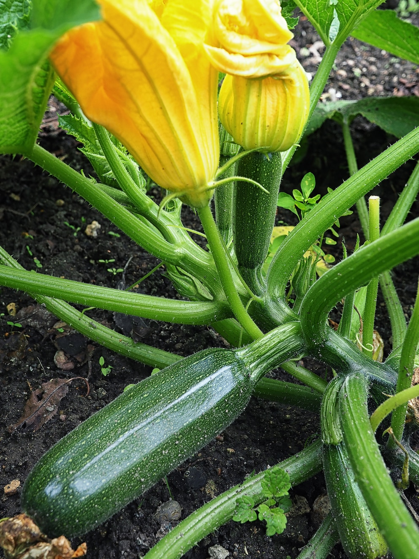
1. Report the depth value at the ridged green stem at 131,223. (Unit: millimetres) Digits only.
563
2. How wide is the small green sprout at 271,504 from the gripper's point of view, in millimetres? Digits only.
38
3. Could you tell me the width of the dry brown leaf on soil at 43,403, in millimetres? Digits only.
26
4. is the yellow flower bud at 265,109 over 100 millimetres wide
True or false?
false
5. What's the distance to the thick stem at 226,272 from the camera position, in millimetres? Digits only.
532
